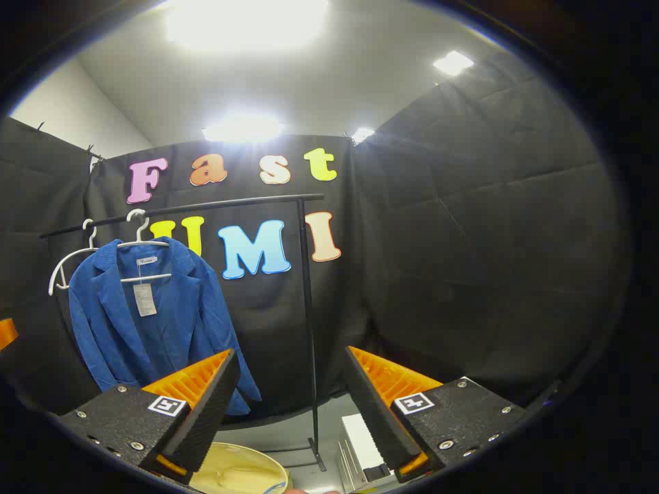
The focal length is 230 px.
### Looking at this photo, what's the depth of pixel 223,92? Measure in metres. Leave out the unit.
1.72

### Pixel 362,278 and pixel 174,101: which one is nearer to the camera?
pixel 362,278

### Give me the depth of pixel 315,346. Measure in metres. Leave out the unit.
1.17

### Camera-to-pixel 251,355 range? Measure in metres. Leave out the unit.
0.98

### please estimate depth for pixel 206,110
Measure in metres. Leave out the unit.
1.98

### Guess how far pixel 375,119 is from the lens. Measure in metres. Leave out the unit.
2.87

